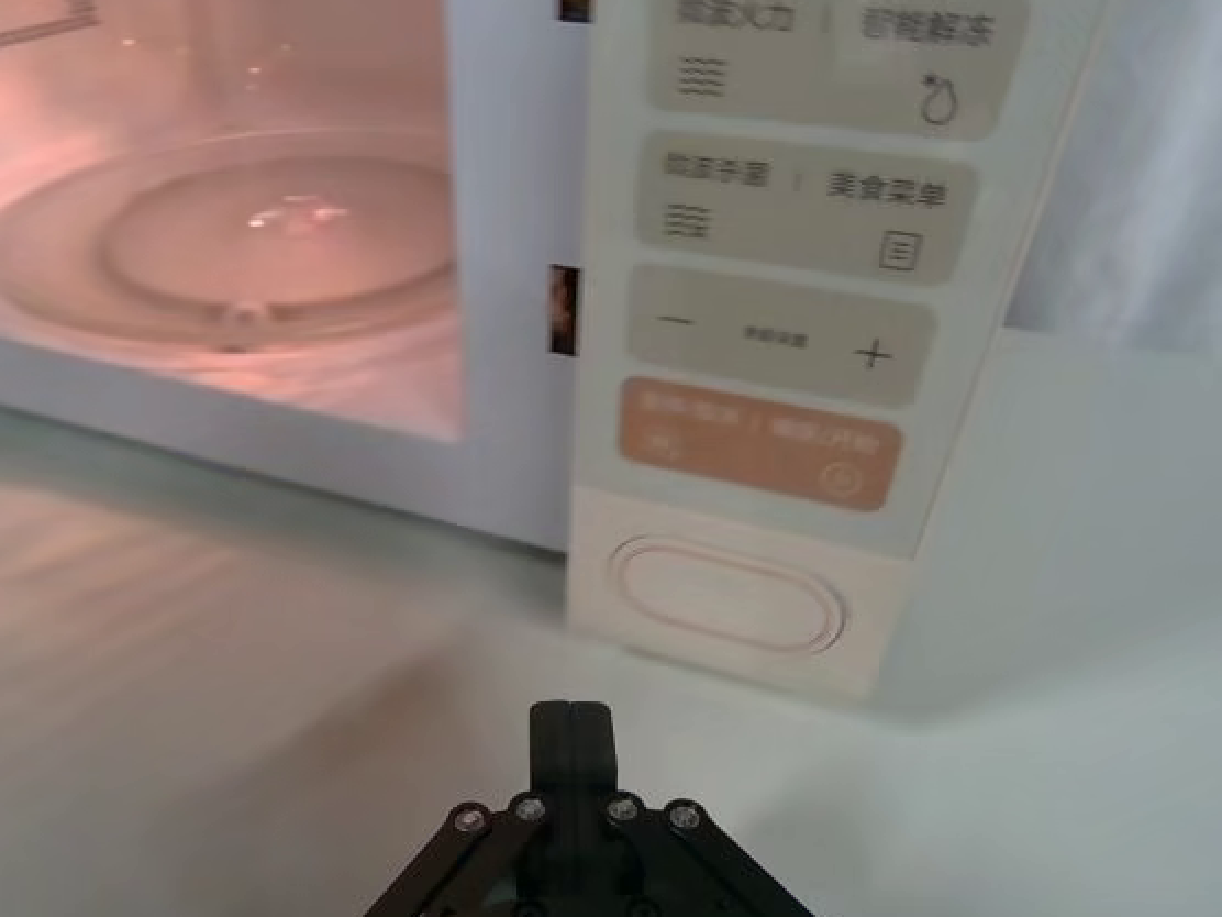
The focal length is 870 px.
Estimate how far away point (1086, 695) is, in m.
0.240
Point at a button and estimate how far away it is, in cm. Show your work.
Location: (831, 344)
Opposite edges: (631, 310), (926, 360)
Apparent span = sqrt((926 - 631)^2 + (360 - 310)^2) = 299 px
Real span ≈ 5.7 cm
Distance = focal length * real span / apparent span = 870 * 5.7 / 299 = 16.6 cm
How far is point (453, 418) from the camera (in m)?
0.260
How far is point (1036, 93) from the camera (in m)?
0.134
